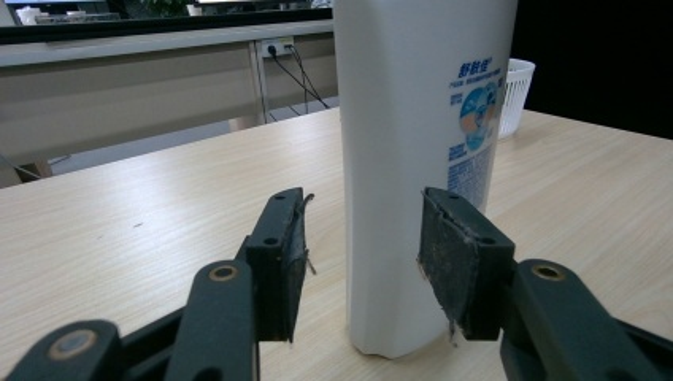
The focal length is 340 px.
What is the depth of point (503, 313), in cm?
7.3
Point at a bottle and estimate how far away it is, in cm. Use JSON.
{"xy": [424, 50], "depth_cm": 12.6}
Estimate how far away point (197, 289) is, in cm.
6.5
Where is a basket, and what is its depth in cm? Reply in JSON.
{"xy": [523, 67], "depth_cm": 47.7}
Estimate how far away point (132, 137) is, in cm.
136.9
